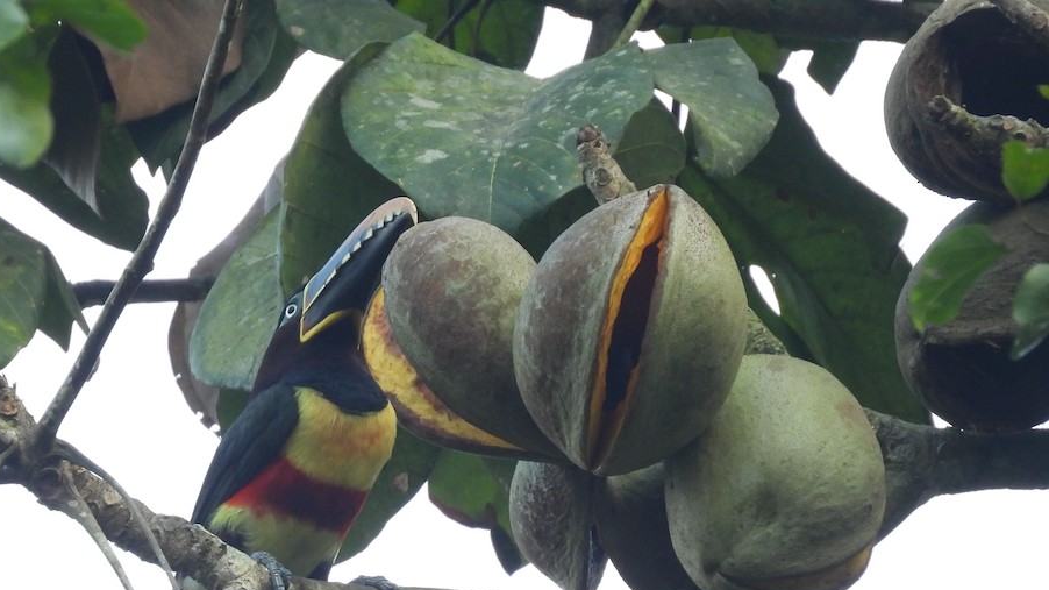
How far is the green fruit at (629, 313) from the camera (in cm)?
1331.3
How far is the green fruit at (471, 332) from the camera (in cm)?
1340.4
